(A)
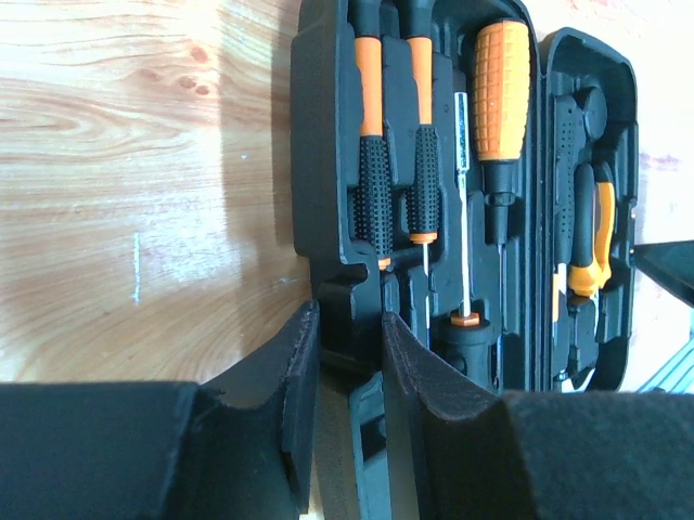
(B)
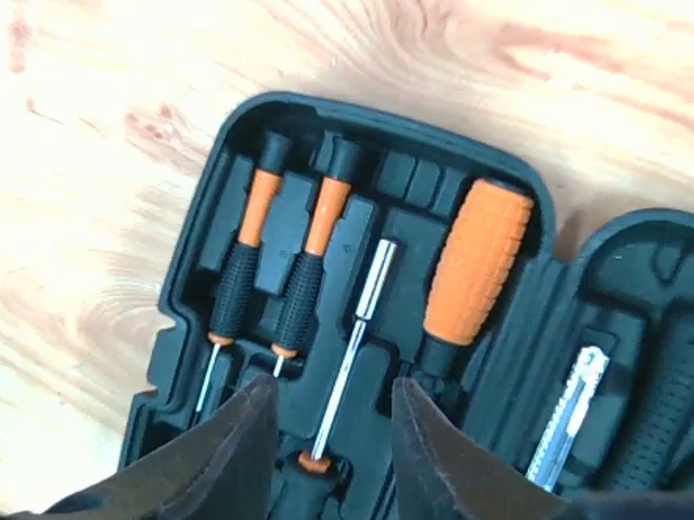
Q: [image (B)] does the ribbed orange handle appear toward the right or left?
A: Right
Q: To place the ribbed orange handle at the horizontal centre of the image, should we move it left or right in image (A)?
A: Left
